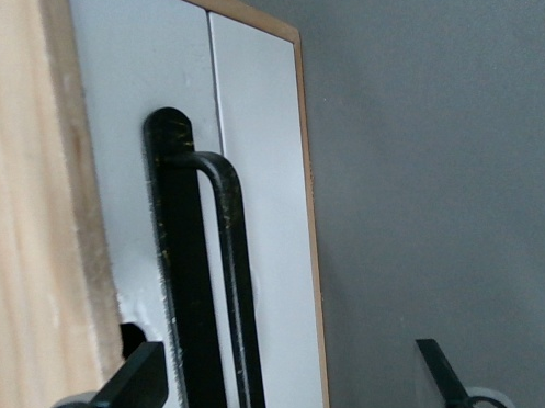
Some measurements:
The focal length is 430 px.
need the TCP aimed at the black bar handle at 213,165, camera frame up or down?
Up.
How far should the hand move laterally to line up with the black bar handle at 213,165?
Left by 3.6 cm.
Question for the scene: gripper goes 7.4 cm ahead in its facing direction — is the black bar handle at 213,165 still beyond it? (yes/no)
No.
